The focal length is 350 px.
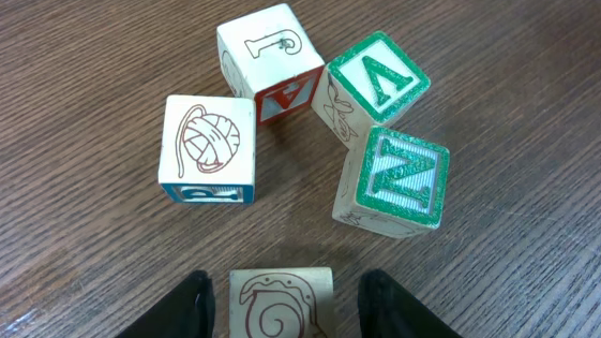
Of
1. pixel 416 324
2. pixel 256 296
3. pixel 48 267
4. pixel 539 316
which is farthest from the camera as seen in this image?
pixel 539 316

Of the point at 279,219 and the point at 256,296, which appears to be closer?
the point at 256,296

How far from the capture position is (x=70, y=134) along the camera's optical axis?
0.133 meters

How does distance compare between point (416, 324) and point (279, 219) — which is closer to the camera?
point (416, 324)

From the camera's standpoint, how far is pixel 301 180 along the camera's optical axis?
0.464ft

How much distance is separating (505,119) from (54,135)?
0.196 meters

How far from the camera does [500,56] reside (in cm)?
17.6

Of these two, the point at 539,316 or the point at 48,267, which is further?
the point at 539,316

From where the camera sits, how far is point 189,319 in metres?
0.075

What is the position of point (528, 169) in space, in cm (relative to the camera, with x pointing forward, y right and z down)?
(15.9, 10.4, 0.0)

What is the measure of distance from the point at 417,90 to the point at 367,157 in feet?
0.110

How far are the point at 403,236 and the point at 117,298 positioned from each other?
0.105 meters

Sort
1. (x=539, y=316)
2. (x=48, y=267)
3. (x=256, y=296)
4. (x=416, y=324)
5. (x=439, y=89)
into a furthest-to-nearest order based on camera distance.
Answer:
(x=439, y=89) > (x=539, y=316) > (x=48, y=267) > (x=256, y=296) > (x=416, y=324)

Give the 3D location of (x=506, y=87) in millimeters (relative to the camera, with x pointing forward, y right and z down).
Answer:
(171, 101, -40)

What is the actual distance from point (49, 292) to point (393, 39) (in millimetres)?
177

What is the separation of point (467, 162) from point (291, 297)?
103 millimetres

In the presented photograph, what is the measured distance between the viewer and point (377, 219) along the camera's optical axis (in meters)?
0.119

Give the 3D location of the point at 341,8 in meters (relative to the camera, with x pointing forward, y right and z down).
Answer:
(0.171, 0.020, -0.079)

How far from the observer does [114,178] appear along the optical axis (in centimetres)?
13.1

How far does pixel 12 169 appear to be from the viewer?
0.413 feet

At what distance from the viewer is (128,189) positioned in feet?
0.427

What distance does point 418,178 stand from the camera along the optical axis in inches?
4.57

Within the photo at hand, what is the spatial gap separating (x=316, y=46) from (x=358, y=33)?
2.3 cm
